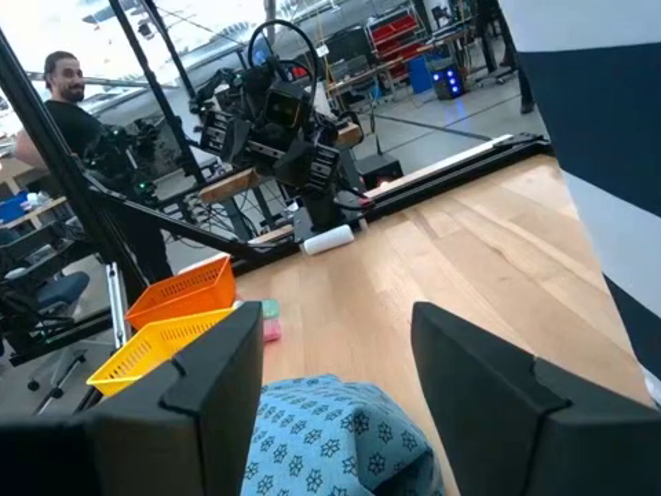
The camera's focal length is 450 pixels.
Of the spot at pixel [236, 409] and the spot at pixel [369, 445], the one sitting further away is the spot at pixel [369, 445].
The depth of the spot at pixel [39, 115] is 0.661 metres.
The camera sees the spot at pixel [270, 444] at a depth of 0.291 metres.
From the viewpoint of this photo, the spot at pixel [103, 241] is 0.728 metres away.
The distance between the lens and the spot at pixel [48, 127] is 0.670 metres.
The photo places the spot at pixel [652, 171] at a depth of 0.180 metres.
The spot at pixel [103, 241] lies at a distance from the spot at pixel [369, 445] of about 0.665 metres.
